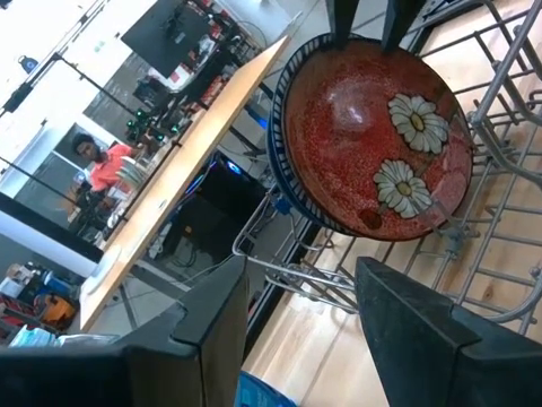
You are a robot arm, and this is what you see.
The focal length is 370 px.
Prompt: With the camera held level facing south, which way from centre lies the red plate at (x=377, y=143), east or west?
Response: west

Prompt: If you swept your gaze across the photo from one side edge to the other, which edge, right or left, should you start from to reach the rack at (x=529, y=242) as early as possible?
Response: right

